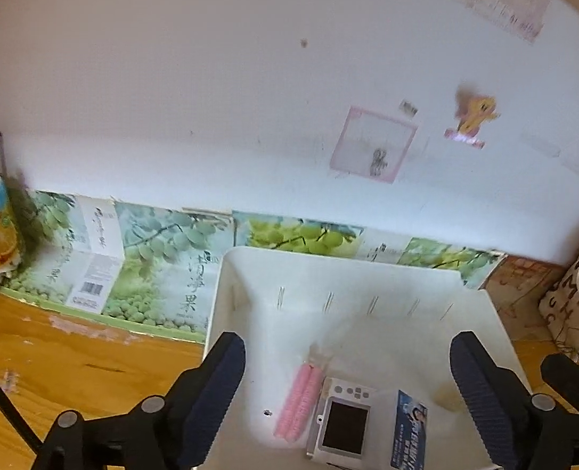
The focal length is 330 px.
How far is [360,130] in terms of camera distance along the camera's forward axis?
1.000 ft

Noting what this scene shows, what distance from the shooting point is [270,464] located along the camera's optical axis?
24.8 cm

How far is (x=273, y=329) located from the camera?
369 millimetres

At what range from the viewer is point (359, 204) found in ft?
1.172

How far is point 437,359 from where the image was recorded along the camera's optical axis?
1.187 ft

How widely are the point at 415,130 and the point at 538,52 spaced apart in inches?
6.59

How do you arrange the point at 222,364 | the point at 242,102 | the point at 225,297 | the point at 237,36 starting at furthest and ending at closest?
1. the point at 225,297
2. the point at 242,102
3. the point at 237,36
4. the point at 222,364

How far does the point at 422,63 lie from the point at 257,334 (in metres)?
0.331

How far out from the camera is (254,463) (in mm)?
247

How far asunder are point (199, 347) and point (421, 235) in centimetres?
29.4

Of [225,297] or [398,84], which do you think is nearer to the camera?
[398,84]

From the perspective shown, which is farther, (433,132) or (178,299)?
(178,299)

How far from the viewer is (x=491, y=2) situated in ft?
0.669

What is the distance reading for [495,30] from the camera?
0.725 ft

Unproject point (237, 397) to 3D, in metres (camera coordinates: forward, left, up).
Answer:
(0.297, 0.057, -0.160)

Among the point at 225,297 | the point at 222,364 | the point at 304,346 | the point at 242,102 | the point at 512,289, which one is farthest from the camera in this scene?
the point at 512,289

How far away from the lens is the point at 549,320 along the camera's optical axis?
418 millimetres

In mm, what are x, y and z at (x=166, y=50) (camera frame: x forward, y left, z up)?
(257, 122, 171)

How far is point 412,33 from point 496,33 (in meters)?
0.088

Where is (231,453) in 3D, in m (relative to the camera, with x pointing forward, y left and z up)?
(0.251, 0.061, -0.198)

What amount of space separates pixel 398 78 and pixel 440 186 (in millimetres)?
135

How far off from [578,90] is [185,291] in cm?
53.6

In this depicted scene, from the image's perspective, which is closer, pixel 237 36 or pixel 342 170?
pixel 237 36
